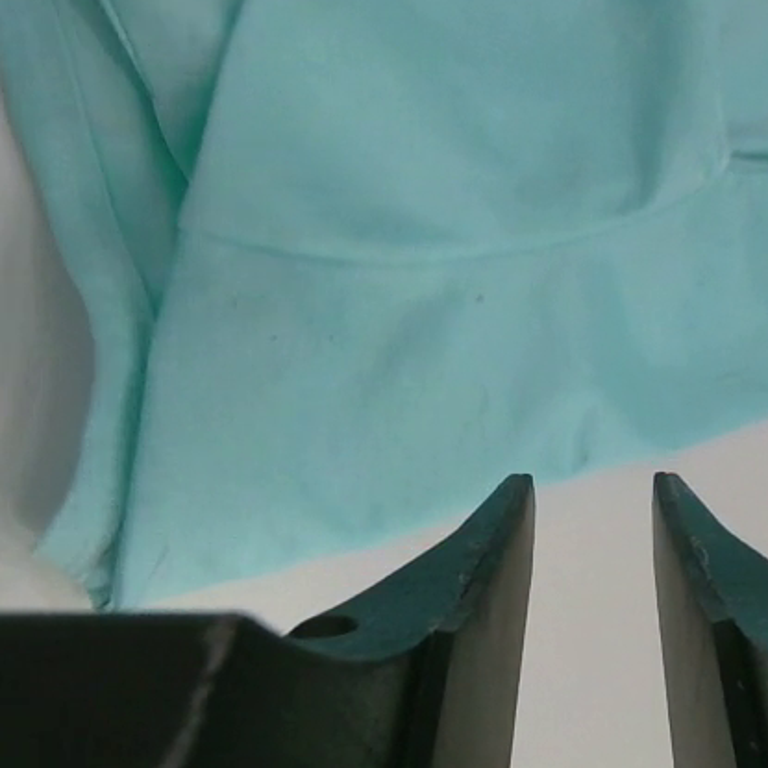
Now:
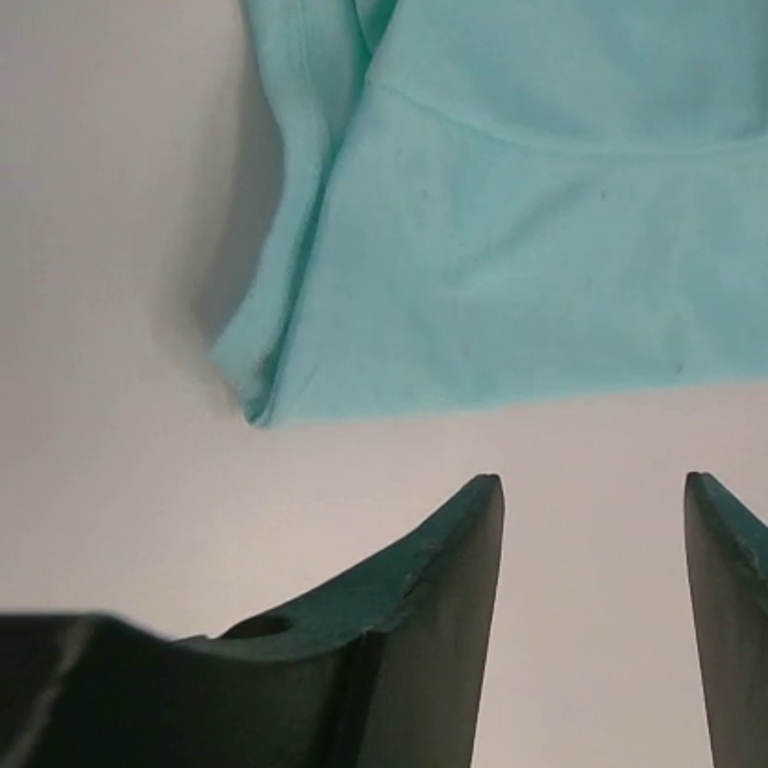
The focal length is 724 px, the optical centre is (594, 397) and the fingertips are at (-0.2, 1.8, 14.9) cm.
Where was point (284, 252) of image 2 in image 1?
[108, 431]
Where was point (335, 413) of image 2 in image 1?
[199, 586]
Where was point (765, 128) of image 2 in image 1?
[647, 198]
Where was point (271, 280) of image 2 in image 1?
[98, 464]
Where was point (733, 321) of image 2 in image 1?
[640, 398]
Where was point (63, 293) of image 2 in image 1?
out of view
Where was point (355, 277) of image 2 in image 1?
[201, 443]
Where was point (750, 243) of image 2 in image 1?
[647, 317]
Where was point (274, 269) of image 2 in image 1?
[100, 451]
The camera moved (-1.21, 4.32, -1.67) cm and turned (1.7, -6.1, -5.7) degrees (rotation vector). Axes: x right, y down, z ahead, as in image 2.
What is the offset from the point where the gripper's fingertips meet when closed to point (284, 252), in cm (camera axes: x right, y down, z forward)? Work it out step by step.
Same point in image 1: (108, 431)
Lens distortion: small
Without the rotation = (108, 431) rotated by (-1.7, 6.1, 5.7) degrees = (210, 408)
Parallax in y = 408 - 252 = 156 px
Pixels from centre = 408 - 397 = 11 px
Depth = (focal length · move down - pixels from centre · move ahead) / parallax = (724 · 4.32 - 11 · (-1.67)) / 156 = (3127.68 - (-18.37)) / 156 = 3146.05 / 156 = 20.2 cm
Right of the camera = (x - centre x) · depth / focal length = (284 - 594) · 20.2 / 724 = -8.6 cm
Down from the camera = (y - centre y) · depth / focal length = (252 - 397) · 20.2 / 724 = -4.0 cm
Offset = (right, down, depth) - fingertips = (-8.6, -4.0, 20.2) - (-0.2, 1.8, 14.9) = (-8.4, -5.8, 5.3) cm
Between the fingers? no
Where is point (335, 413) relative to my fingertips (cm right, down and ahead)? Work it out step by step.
Same point in image 1: (199, 586)
Lens distortion: small
Without the rotation = (199, 586) rotated by (-1.7, 6.1, 5.7) degrees = (275, 564)
Parallax in y = 564 - 413 = 151 px
Pixels from centre = 564 - 397 = 167 px
Depth = (focal length · move down - pixels from centre · move ahead) / parallax = (724 · 4.32 - 167 · (-1.67)) / 151 = (3127.68 - (-278.89)) / 151 = 3406.57 / 151 = 22.6 cm
Right of the camera = (x - centre x) · depth / focal length = (335 - 594) · 22.6 / 724 = -8.1 cm
Down from the camera = (y - centre y) · depth / focal length = (413 - 397) · 22.6 / 724 = 0.5 cm
Offset = (right, down, depth) - fingertips = (-8.1, 0.5, 22.6) - (-0.2, 1.8, 14.9) = (-7.9, -1.3, 7.7) cm
Between the fingers? no
